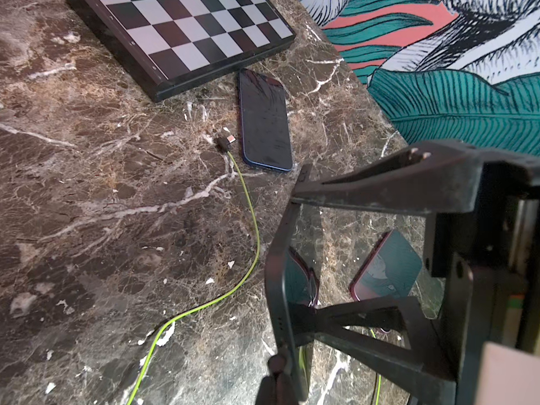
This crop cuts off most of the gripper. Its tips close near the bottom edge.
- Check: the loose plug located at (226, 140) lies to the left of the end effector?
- Yes
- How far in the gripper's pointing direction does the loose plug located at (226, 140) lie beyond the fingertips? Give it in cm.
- 28.0 cm
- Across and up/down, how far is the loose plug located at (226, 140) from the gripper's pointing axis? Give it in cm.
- 5.9 cm to the left / 3.1 cm up
